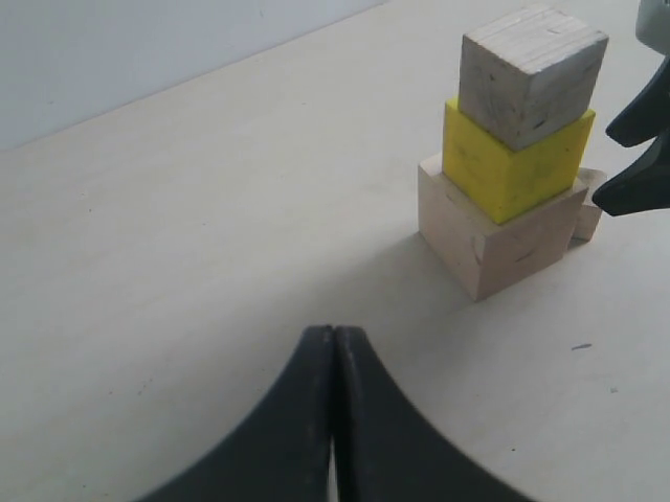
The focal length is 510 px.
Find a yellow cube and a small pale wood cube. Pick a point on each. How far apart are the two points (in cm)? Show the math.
Yellow cube: at (506, 180), depth ≈ 29.3 cm
Small pale wood cube: at (531, 63), depth ≈ 24.6 cm
Gap in the image plane ≈ 5.1 cm
Depth gap = 29.3 − 24.6 = 4.7 cm
Distance = √(gap in the image plane² + depth gap²) = √(5.1² + 4.7²) = 6.9 cm
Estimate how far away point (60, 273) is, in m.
0.452
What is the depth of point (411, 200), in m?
0.452
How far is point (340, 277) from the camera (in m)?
0.411
